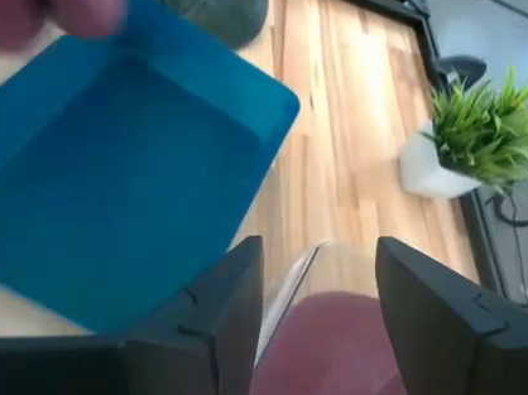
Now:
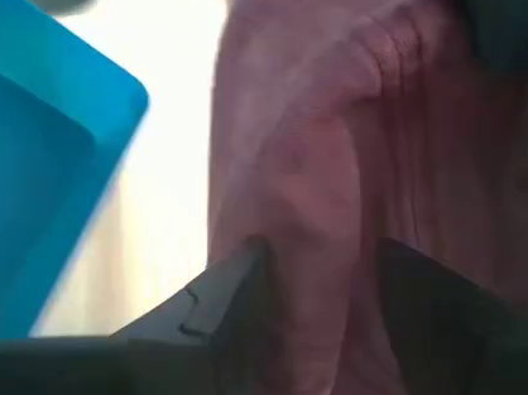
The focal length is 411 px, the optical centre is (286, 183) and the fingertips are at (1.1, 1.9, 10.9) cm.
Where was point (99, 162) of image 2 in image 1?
[264, 154]
